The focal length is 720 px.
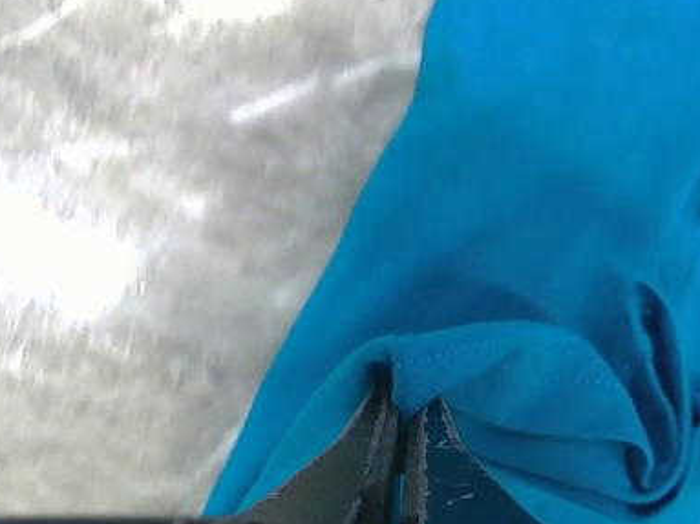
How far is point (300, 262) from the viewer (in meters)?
0.21

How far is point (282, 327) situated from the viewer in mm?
218

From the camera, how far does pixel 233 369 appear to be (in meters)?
0.22

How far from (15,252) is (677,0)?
0.641 feet

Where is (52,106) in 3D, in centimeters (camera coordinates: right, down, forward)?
(-7.5, -3.9, 19.5)

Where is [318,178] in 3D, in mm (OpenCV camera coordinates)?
(-8, -24, 208)

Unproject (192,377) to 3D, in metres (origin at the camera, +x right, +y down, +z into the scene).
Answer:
(-0.046, 0.035, 0.219)

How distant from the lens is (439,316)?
0.21 metres

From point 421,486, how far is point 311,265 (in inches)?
5.11

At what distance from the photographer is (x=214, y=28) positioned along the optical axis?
19.5 cm

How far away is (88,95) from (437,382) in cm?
11.9

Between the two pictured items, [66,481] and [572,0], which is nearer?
[572,0]

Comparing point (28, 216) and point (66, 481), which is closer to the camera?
point (28, 216)

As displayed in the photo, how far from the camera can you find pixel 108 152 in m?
0.20

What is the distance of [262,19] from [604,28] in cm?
9.4

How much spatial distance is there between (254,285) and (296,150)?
1.61 inches

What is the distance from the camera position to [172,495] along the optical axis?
0.23 m

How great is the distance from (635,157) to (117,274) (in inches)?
6.05

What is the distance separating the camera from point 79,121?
0.20 metres

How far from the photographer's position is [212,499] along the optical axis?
0.23m
